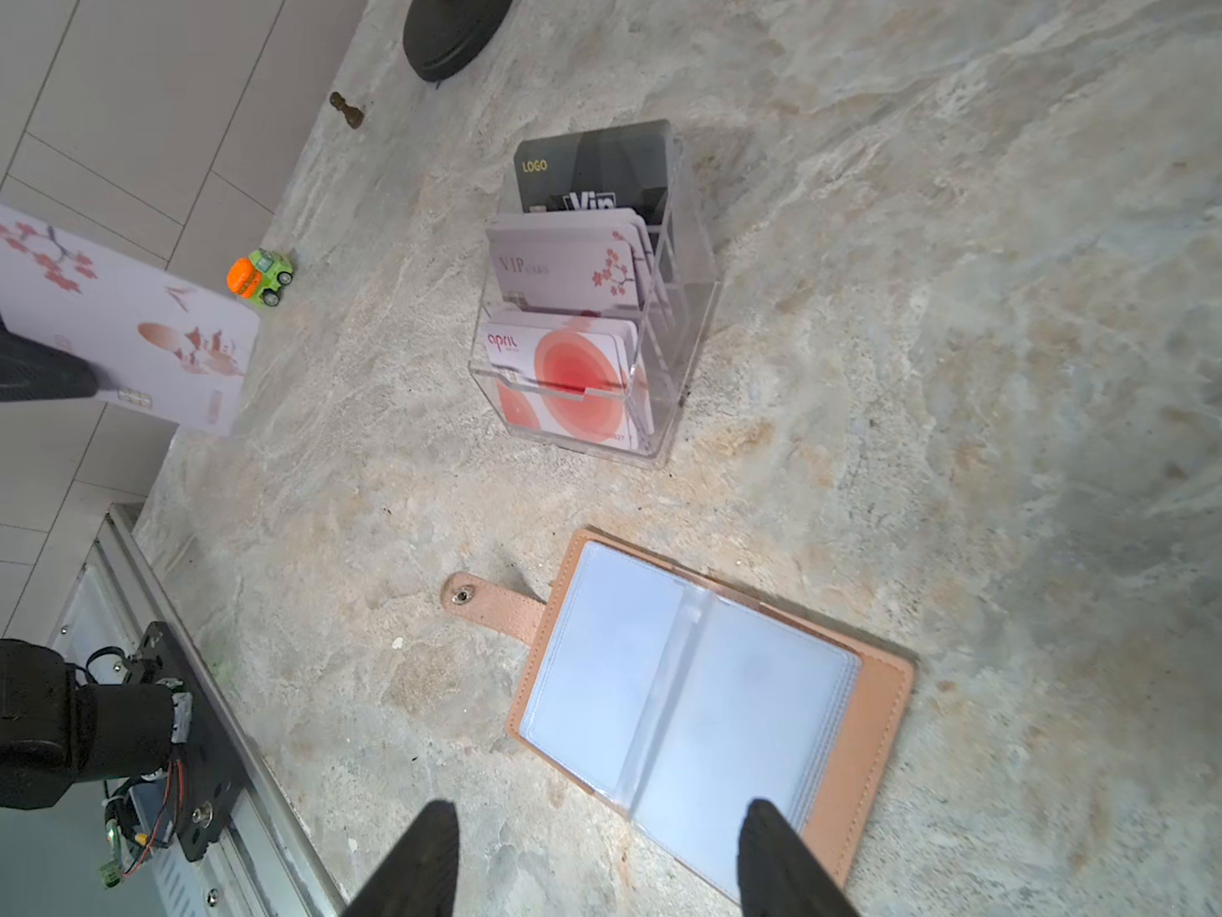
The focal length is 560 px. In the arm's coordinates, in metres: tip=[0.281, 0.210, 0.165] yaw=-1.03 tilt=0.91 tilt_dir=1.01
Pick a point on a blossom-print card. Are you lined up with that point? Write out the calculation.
Blossom-print card: at (161, 335)
Where the gripper would land if lowered straight down: (790, 761)
Offset right in the picture ≈ -0.144 m
Offset up in the picture ≈ 0.121 m
Picture right, in the arm's axes = (cos(yaw), sin(yaw)) = (cos(-1.03), sin(-1.03)) = (0.515, -0.857)
Picture up, in the arm's axes = (-sin(yaw), cos(yaw)) = (0.857, 0.515)
Move = offset right × picture right + offset up × picture up = -0.144 × (0.515, -0.857) + 0.121 × (0.857, 0.515) = (0.030, 0.186) m
Target = tip + move = (0.281, 0.210) + (0.030, 0.186) = (0.311, 0.396) m
Length of the move = √(0.030² + 0.186²) = 0.188 m
Lined up (within 0.02 m)? 0.188 ≥ 0.02, so no
